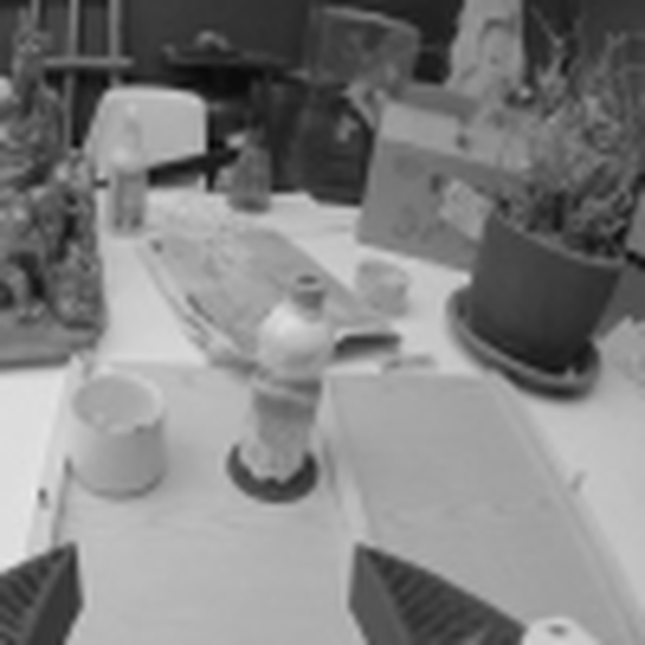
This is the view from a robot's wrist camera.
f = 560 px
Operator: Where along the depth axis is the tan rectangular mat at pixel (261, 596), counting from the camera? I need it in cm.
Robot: The camera is 41.5 centimeters from the tan rectangular mat at pixel (261, 596).
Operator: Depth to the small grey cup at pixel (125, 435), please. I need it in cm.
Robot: Approximately 43.0 centimeters.
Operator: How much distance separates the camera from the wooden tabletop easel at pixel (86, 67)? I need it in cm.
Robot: Depth: 213.7 centimeters.
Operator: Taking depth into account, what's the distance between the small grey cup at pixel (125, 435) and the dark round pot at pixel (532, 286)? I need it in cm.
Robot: They're about 54.6 centimeters apart.
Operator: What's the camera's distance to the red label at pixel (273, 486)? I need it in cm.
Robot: Somewhere near 51.5 centimeters.
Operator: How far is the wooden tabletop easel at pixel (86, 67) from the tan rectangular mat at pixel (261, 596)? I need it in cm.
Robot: Around 238.8 centimeters, point to point.
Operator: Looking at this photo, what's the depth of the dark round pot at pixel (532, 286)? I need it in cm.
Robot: About 72.0 centimeters from the camera.
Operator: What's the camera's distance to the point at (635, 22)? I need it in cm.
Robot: 304.2 centimeters.
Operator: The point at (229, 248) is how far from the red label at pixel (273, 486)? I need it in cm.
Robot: I'd say 50.9 centimeters.
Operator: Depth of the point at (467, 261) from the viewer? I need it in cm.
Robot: Around 106.8 centimeters.
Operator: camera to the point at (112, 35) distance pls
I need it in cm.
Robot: The depth is 206.2 centimeters.
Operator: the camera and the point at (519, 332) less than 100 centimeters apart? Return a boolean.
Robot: True
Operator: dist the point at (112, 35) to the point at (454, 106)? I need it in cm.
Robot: approx 169.0 centimeters
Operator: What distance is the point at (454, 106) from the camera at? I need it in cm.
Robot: Depth: 109.0 centimeters.
